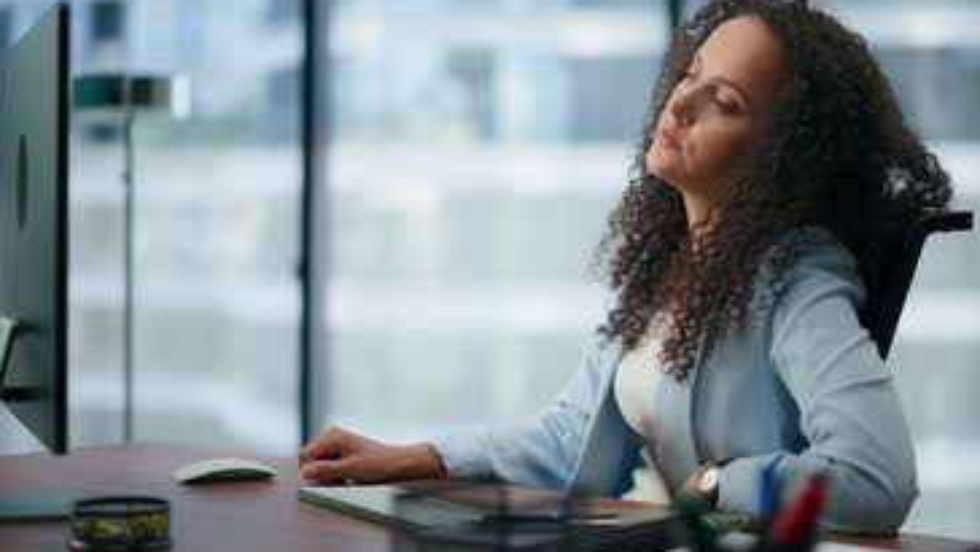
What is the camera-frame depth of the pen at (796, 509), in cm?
67.3
